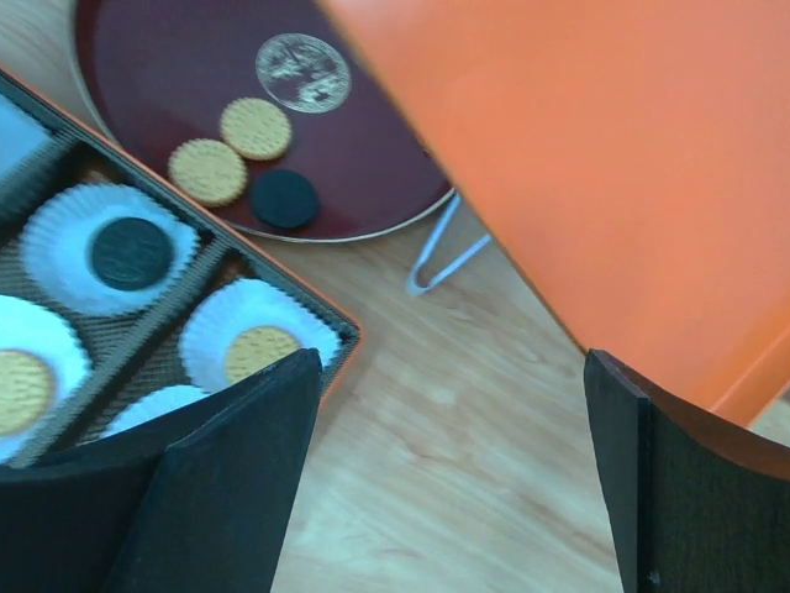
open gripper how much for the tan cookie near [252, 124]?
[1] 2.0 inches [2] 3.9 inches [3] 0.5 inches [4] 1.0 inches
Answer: 1
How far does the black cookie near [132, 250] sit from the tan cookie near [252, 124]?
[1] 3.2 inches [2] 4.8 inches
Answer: 2
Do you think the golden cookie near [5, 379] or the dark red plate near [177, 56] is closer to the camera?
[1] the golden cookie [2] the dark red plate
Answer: 1
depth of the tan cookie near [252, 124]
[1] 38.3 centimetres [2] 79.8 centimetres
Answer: 1
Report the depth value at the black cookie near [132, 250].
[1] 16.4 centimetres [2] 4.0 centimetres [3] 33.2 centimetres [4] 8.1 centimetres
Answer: 3
